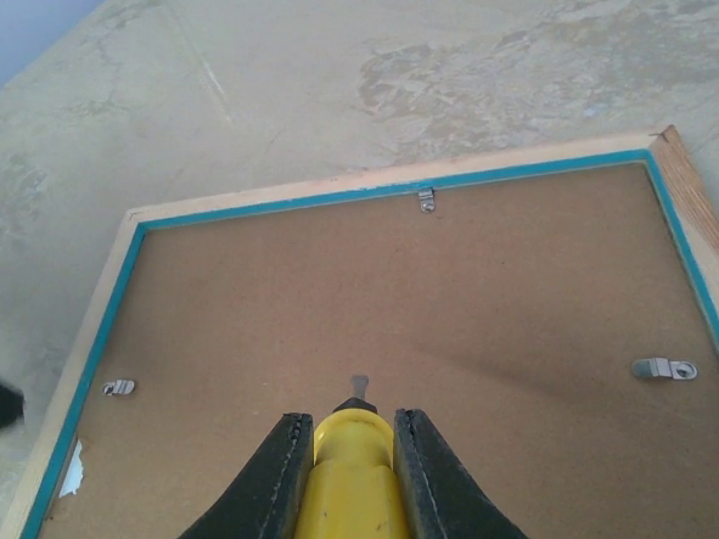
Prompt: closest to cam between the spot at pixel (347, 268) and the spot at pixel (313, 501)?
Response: The closer one is the spot at pixel (313, 501).

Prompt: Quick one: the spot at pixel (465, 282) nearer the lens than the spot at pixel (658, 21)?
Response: yes

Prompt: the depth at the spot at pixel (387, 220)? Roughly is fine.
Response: Approximately 27 cm.

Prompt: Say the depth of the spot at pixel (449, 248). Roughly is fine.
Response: Roughly 25 cm.

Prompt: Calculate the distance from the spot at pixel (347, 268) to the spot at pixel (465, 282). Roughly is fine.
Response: About 6 cm apart.

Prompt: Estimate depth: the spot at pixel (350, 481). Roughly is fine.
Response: Around 8 cm.

